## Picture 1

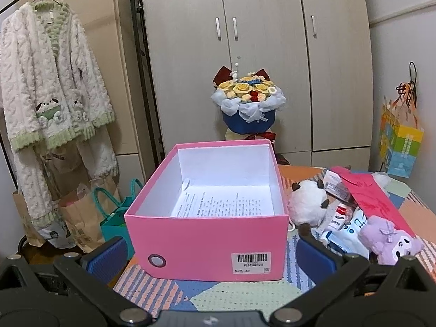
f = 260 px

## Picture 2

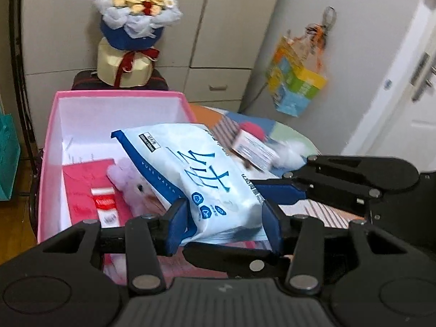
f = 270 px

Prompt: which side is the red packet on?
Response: left

